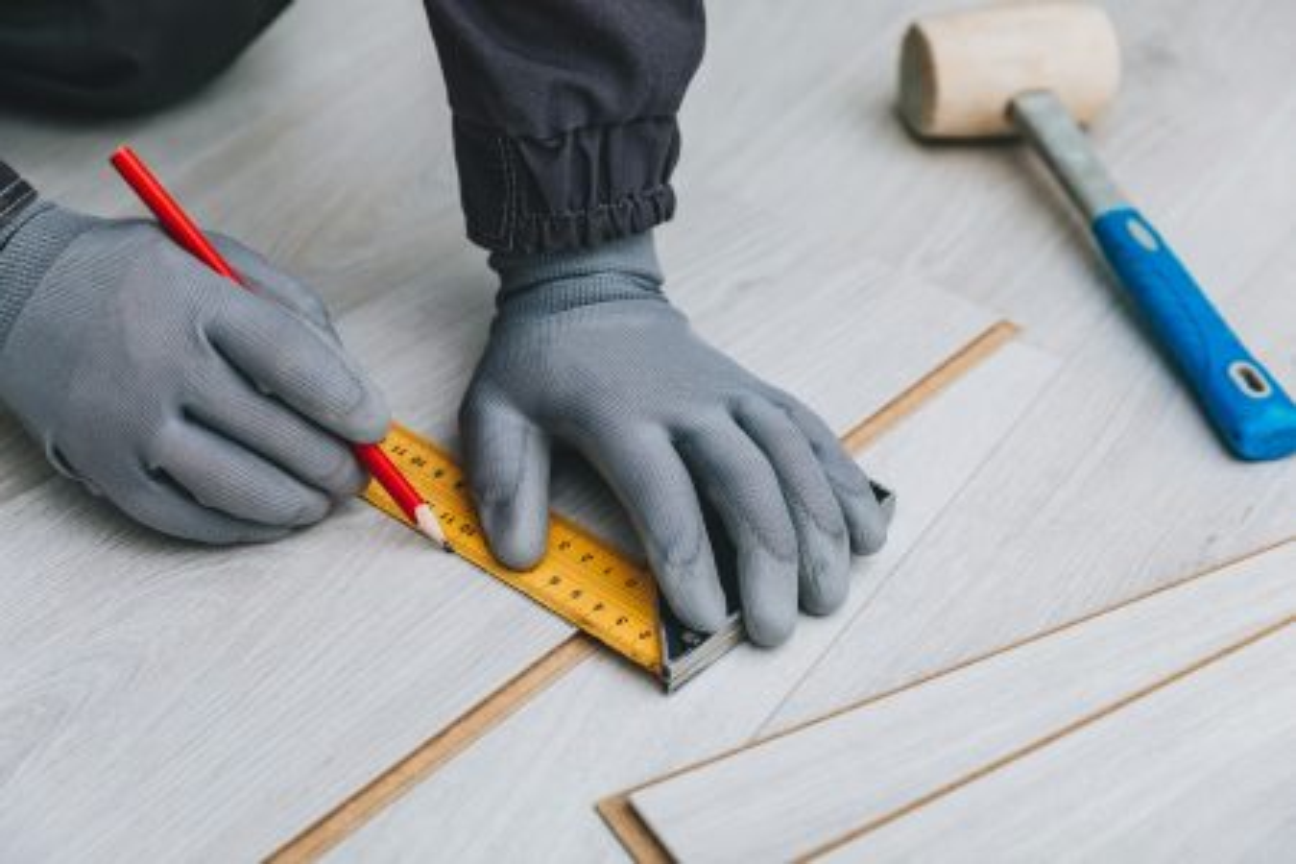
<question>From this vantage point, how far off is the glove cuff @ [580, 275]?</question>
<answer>83.6 cm</answer>
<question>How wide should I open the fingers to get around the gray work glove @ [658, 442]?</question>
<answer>11.0 cm</answer>
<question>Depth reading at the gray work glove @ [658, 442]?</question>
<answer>76.7 cm</answer>
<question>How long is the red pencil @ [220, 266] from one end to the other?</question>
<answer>19.5 cm</answer>
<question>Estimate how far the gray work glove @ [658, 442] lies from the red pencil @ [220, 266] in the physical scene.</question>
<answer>18.2 cm</answer>
